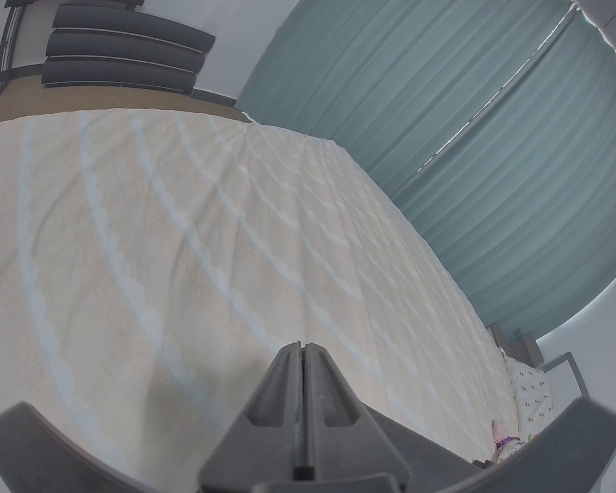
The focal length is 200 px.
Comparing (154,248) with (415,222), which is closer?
(154,248)

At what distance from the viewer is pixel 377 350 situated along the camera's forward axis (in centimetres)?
23.8

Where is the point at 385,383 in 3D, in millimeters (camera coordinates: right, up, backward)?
(102, -179, -223)

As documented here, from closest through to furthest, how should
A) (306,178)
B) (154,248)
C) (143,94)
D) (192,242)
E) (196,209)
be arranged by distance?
(154,248)
(192,242)
(196,209)
(306,178)
(143,94)

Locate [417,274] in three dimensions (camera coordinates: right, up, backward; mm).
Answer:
(313, -81, -533)

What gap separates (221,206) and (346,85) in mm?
1528

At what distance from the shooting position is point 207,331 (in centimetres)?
14.7

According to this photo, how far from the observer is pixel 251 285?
0.202 meters

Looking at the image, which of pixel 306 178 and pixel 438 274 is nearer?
pixel 306 178

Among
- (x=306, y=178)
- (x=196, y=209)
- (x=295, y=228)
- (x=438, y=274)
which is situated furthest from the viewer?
(x=438, y=274)

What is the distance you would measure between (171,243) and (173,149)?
170 mm

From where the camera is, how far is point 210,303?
16.3 cm

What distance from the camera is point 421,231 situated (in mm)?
1278

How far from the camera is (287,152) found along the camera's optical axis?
489mm

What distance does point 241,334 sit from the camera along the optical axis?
163 millimetres

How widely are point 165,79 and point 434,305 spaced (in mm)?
2193

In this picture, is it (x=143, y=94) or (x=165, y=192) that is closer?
(x=165, y=192)

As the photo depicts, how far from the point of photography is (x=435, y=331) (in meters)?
0.410

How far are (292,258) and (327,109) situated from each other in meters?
1.525

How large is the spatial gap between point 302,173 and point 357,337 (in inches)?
14.75

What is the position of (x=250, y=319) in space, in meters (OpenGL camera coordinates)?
(-0.054, -0.068, -0.177)

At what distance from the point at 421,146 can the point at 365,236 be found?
1.072m

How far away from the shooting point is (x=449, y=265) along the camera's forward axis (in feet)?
4.063
